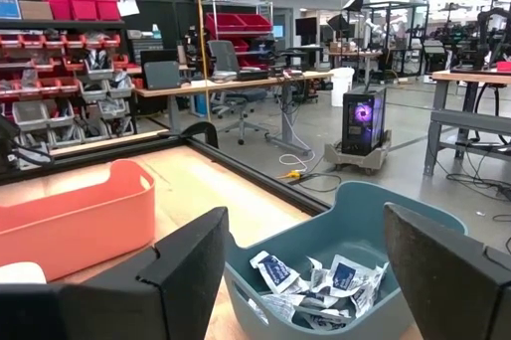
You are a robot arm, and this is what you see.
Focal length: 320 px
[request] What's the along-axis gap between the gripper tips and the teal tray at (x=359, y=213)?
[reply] 23.7 cm.
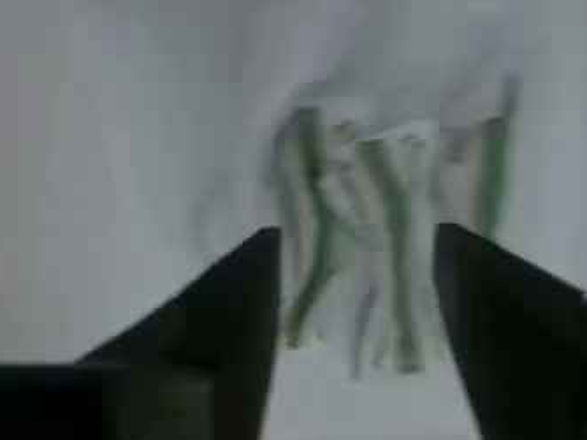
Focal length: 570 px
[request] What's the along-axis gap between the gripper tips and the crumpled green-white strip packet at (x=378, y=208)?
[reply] 4.1 cm.
